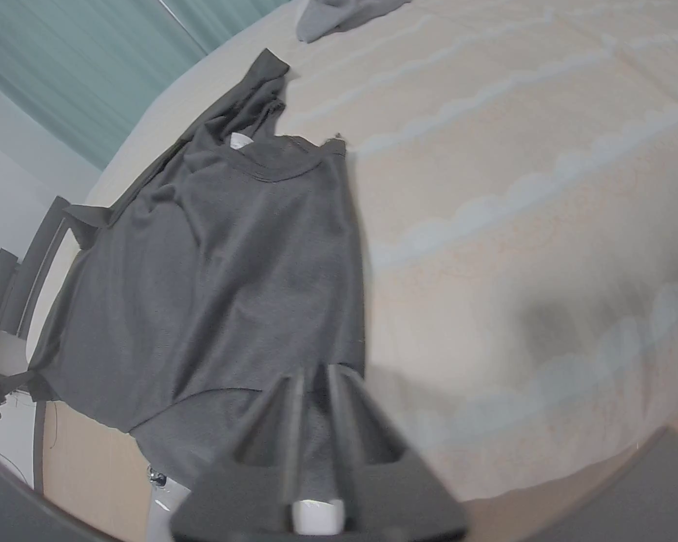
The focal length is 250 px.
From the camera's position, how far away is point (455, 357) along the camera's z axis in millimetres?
92

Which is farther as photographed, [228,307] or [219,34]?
[219,34]

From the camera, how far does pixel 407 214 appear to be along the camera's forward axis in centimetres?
12.3

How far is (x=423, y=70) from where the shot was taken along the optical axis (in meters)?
0.159

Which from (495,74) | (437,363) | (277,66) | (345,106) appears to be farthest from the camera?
(277,66)

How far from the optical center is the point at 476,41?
14.8 centimetres

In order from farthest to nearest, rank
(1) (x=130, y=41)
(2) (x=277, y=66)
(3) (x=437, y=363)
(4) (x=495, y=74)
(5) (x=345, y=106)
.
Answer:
(1) (x=130, y=41) > (2) (x=277, y=66) > (5) (x=345, y=106) > (4) (x=495, y=74) > (3) (x=437, y=363)

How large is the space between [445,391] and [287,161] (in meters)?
0.160

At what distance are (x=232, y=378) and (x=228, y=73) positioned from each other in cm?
57.2

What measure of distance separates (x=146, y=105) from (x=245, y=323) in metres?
2.113

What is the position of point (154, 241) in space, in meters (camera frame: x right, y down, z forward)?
(-0.183, -0.025, 0.212)

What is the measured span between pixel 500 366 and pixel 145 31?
199.5 centimetres

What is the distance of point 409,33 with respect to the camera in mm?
190

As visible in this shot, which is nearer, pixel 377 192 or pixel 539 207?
pixel 539 207

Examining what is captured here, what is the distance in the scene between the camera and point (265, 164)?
0.168 m

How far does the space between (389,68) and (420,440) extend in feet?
0.836

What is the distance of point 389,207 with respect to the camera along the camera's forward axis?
0.129m

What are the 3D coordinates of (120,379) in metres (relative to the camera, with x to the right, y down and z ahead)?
(-0.170, 0.093, 0.151)

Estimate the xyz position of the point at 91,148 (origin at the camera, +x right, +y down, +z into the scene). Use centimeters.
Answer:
(-217.5, -102.3, 142.0)

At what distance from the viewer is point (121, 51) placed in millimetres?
858

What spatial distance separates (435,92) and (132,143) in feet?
3.069

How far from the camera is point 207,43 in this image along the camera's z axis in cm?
100.2

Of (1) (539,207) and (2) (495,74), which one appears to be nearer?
(1) (539,207)
